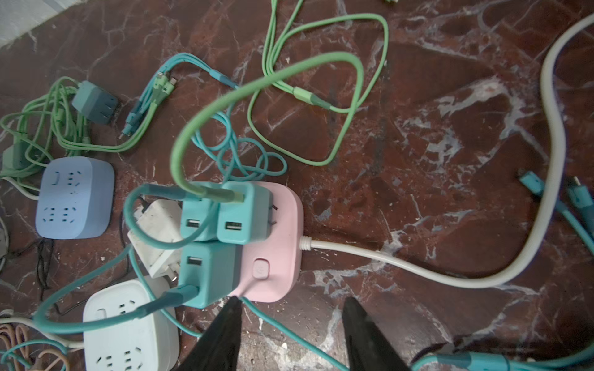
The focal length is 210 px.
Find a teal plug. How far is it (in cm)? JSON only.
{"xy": [211, 260], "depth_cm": 14.6}
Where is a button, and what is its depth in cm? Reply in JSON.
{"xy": [260, 268], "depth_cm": 18.0}
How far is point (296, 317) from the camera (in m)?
0.197
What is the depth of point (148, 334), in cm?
20.4
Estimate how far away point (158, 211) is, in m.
0.220
